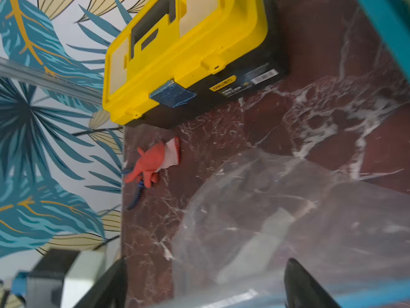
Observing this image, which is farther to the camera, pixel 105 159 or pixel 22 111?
pixel 105 159

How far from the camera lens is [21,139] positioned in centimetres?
58.2

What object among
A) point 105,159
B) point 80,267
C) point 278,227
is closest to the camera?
point 80,267

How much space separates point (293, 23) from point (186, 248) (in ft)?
1.529

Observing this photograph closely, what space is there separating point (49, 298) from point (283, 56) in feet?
1.266

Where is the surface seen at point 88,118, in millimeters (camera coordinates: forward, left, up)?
(733, 409, 117)

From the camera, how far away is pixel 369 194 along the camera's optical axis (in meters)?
0.277

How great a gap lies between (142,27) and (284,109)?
0.283 m

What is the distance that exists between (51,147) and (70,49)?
0.902ft

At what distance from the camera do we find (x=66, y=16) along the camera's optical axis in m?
0.466

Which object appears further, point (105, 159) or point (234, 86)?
point (105, 159)

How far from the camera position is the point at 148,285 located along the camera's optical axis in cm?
53.5

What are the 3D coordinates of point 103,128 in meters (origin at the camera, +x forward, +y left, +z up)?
(0.769, 0.373, 0.087)

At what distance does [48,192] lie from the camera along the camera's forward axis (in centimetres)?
60.7

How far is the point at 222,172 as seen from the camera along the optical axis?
0.432m

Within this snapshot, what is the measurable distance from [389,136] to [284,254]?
0.211 metres

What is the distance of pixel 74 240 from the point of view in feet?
2.085

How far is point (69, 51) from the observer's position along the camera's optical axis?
1.854ft

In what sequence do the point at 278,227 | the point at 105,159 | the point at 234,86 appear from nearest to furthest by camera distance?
the point at 278,227
the point at 234,86
the point at 105,159

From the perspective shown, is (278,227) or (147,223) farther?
(147,223)

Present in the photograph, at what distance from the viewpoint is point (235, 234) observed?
0.396m

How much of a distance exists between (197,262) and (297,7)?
0.494 m

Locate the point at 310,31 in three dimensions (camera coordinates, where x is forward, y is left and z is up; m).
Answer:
(0.353, -0.179, 0.193)
